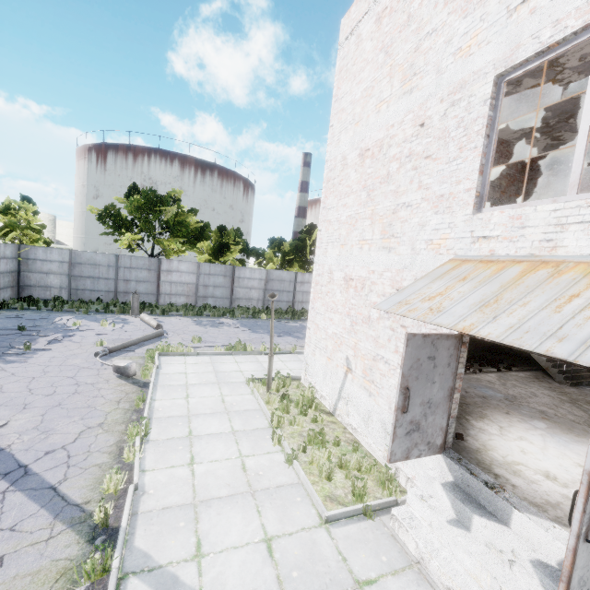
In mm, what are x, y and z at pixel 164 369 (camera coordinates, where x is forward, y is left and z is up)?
(10773, 4764, -2710)

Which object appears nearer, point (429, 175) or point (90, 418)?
point (429, 175)

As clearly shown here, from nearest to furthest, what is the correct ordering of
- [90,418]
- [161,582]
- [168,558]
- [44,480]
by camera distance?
[161,582] < [168,558] < [44,480] < [90,418]

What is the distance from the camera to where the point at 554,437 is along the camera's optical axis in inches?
247

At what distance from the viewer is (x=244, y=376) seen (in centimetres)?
1089

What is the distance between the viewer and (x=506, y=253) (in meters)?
4.42

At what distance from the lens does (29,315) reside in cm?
1622

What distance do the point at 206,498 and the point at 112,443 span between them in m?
2.69

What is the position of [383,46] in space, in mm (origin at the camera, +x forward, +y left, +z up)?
(7602, -2269, 6402)

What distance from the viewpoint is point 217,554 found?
4.23m

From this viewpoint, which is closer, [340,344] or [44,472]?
[44,472]

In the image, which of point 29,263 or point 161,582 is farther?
point 29,263

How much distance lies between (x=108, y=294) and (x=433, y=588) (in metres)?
24.5

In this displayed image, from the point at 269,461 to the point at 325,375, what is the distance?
11.4ft

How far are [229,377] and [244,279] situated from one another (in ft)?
51.8

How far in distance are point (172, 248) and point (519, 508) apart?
86.6ft

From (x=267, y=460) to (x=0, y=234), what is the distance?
24.4 metres

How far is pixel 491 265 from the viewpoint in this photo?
14.1ft

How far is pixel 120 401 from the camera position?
8.18 meters

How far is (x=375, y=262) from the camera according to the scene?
7.32 m

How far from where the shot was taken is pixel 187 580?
3.86 m

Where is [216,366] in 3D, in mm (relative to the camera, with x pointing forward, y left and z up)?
(11602, 3100, -2810)

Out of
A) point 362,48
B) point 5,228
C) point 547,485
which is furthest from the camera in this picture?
point 5,228
